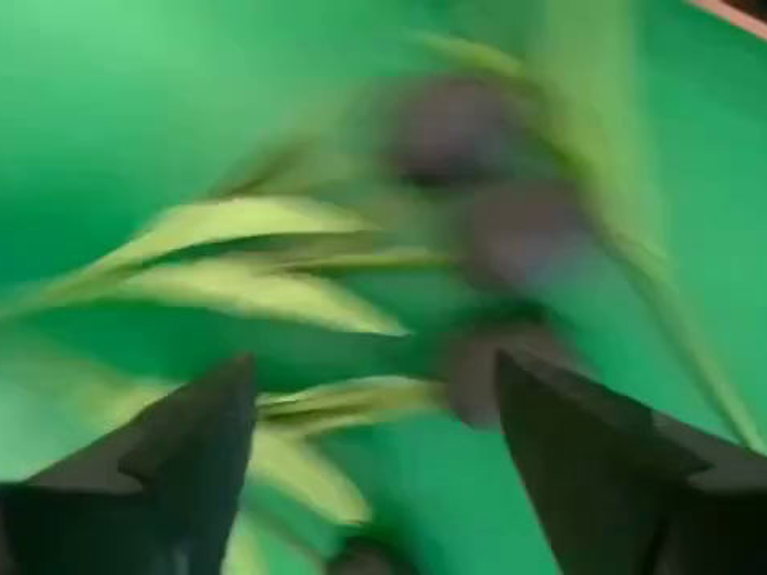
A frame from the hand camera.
Which direction, right or left, do you sweep the leaf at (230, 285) to get it farther from the gripper, as the camera sees it?
Answer:
left
To set a cup down as far from the leaf as possible, which side of the image should it go on, right or left?
Answer:
right
